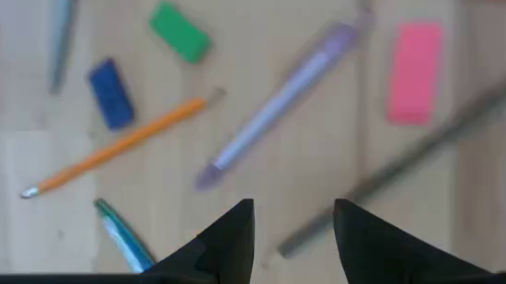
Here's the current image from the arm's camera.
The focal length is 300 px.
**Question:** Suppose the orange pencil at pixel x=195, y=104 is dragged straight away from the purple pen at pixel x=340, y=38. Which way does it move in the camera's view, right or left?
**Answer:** Left.

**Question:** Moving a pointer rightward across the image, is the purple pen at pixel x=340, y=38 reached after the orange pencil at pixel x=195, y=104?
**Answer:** Yes.

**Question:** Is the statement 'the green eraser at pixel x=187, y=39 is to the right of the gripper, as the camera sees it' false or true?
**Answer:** False.

